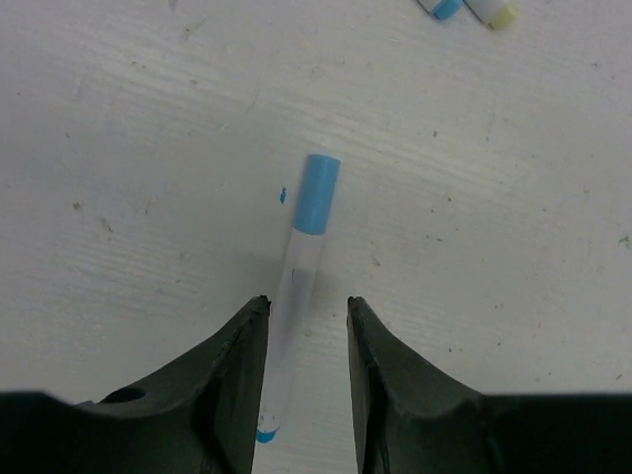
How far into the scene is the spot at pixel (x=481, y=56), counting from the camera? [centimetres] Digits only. 17
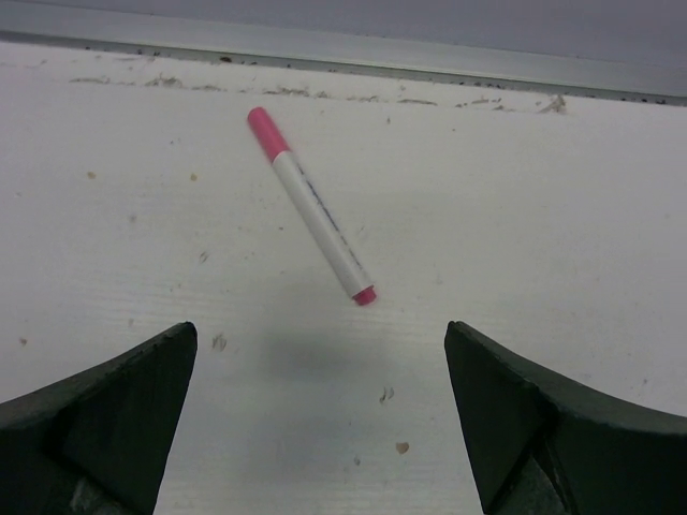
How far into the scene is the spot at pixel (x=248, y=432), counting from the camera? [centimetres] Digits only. 21
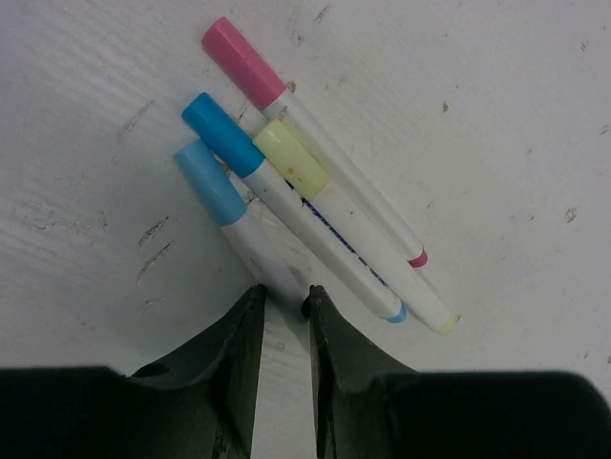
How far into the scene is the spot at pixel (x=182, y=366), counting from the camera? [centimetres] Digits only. 7
